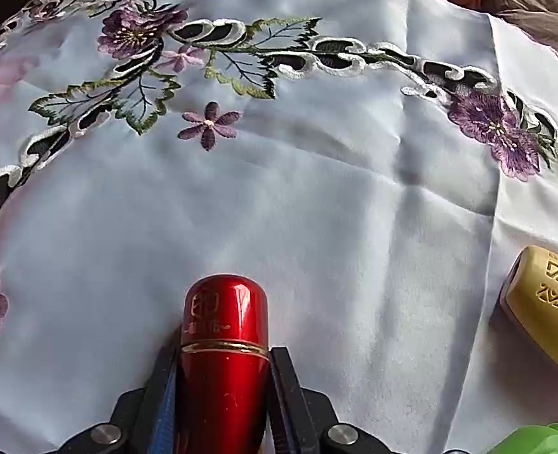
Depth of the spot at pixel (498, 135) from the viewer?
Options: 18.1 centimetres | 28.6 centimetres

18.1 centimetres

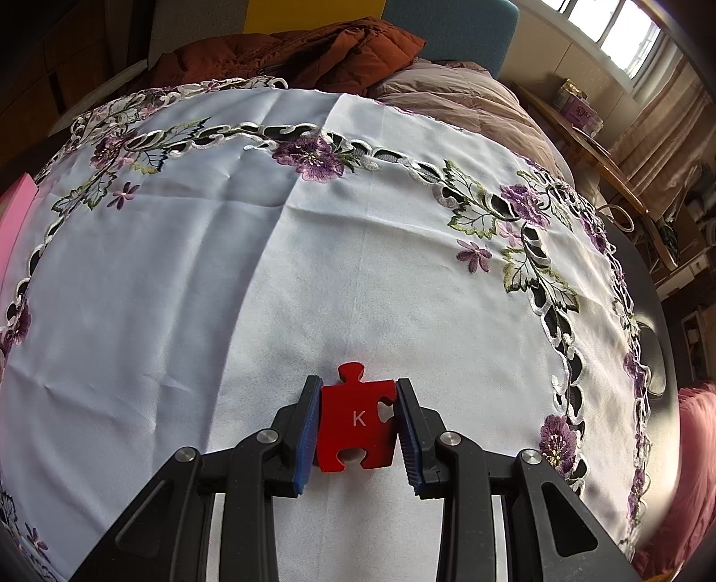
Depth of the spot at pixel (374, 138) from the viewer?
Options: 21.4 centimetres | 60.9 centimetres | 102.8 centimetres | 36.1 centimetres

21.4 centimetres

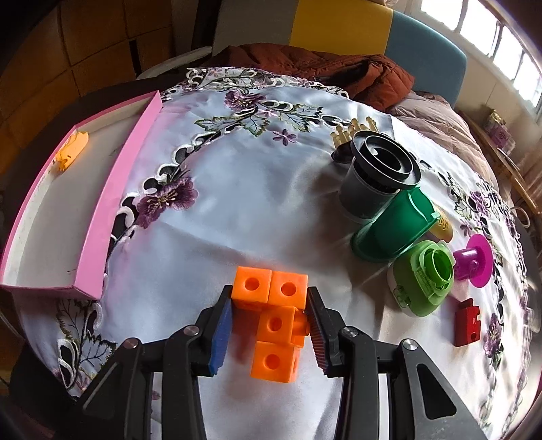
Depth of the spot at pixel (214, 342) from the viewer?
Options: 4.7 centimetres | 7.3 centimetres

7.3 centimetres

